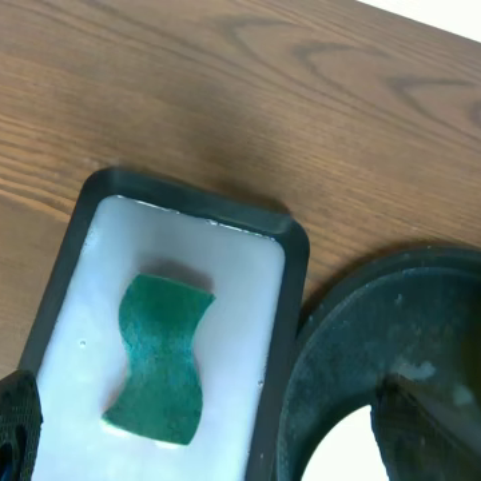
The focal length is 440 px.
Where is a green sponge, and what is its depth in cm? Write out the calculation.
Pixel: (155, 412)
Edges: (148, 437), (172, 281)
Apparent size = √((172 − 148)² + (437 − 281)²) = 158 px
Real size ≈ 11.1 cm
Distance = focal length × real size ÷ apparent size = 440 × 11.1 ÷ 158 = 30.9 cm
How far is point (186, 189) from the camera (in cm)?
35.6
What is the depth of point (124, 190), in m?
0.366
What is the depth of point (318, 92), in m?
0.447
